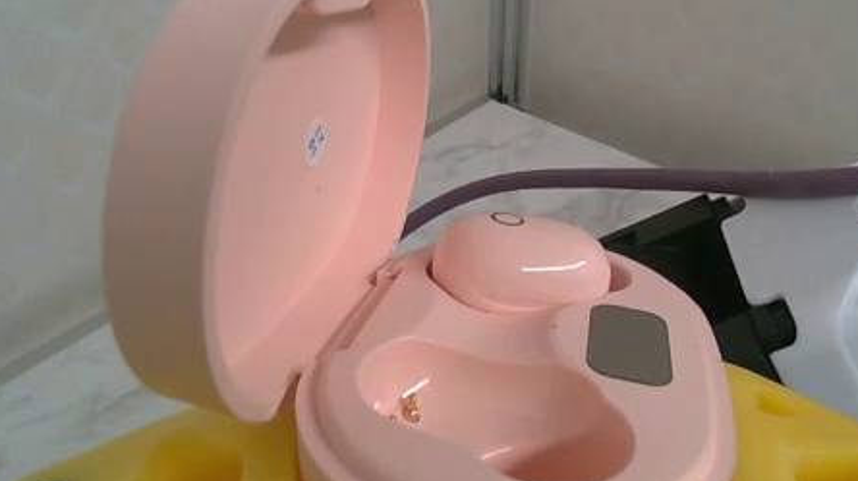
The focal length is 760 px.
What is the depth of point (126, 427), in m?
0.49
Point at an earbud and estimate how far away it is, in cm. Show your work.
Position in the image: (522, 261)
Edges: (432, 258), (609, 270)
Span in pixels = sqrt((609 - 432)**2 + (270 - 258)**2) = 177 px
Physical span ~ 2.2 cm
Depth = focal length * physical span / span in pixels = 760 * 2.2 / 177 = 9.4 cm
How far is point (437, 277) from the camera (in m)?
0.09
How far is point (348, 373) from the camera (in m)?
0.07
